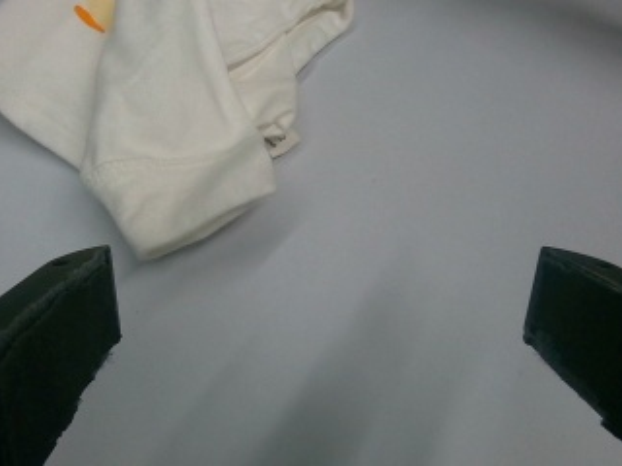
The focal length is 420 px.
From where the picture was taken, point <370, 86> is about 24.1 centimeters away.
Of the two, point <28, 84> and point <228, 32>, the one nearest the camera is point <28, 84>.
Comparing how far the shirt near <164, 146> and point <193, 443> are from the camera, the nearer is point <193, 443>.
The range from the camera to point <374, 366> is 15.0 centimeters.
